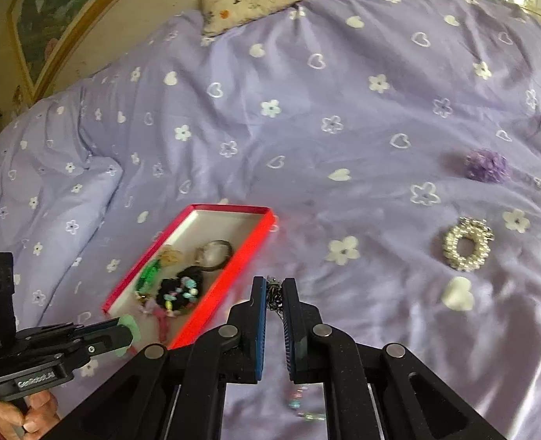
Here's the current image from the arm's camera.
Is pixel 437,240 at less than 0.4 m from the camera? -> Yes.
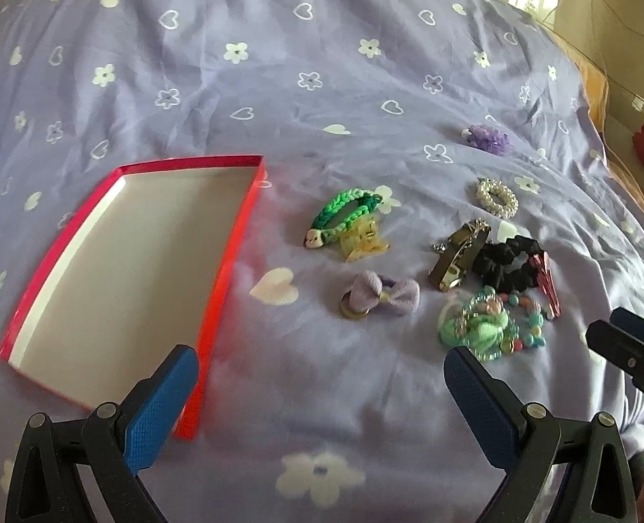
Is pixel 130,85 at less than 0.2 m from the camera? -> No.
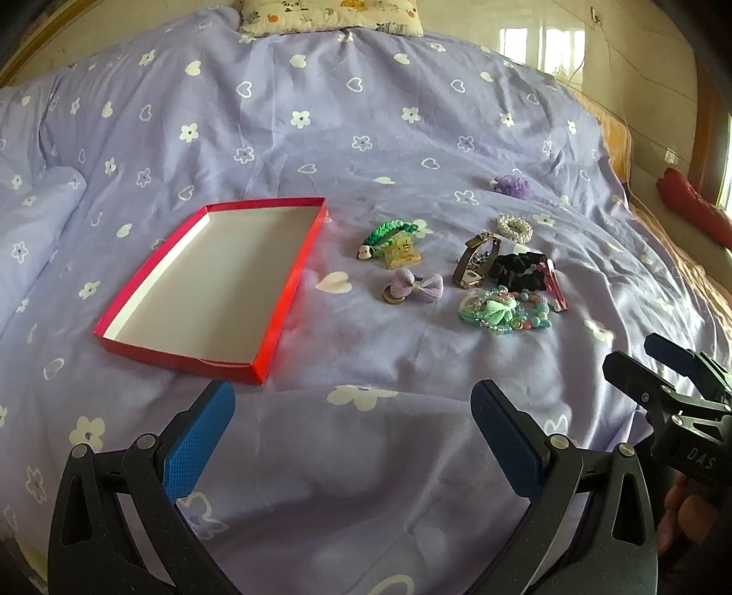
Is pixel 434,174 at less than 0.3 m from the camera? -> No.
